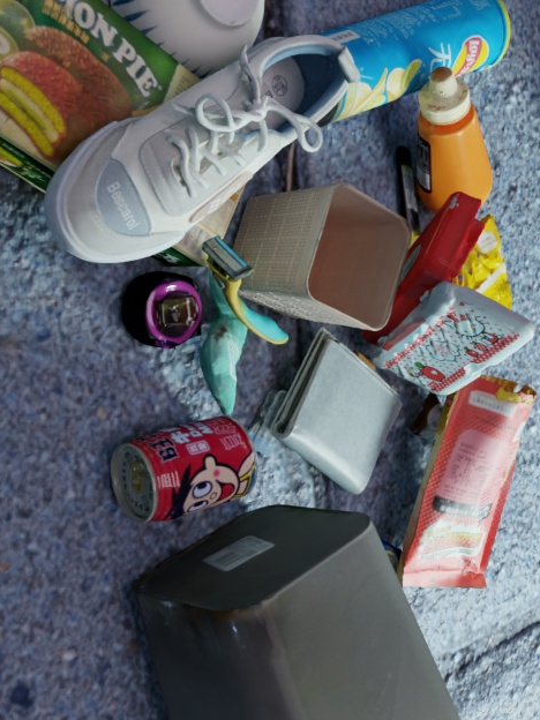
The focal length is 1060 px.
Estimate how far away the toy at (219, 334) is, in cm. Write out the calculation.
Edge pixels: (208, 271), (231, 414)
True size: about 11.0 cm
Size in pixels = sqrt((231 - 208)^2 + (414 - 271)^2) = 145 px
Depth = focal length * true size / size in pixels = 1060 * 11.0 / 145 = 80.4 cm
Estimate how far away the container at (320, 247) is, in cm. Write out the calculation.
Edge pixels: (232, 246), (408, 246)
True size: about 13.6 cm
Size in pixels = 408 - 232 = 176 px
Depth = focal length * true size / size in pixels = 1060 * 13.6 / 176 = 81.9 cm
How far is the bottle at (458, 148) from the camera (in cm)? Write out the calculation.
Edge pixels: (445, 66), (471, 196)
True size: about 11.3 cm
Size in pixels = sqrt((471 - 445)^2 + (196 - 66)^2) = 133 px
Depth = focal length * true size / size in pixels = 1060 * 11.3 / 133 = 90.1 cm
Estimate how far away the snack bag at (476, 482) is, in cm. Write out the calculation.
Edge pixels: (494, 376), (437, 586)
True size: about 20.1 cm
Size in pixels = sqrt((494 - 437)^2 + (586 - 376)^2) = 218 px
Depth = focal length * true size / size in pixels = 1060 * 20.1 / 218 = 97.7 cm
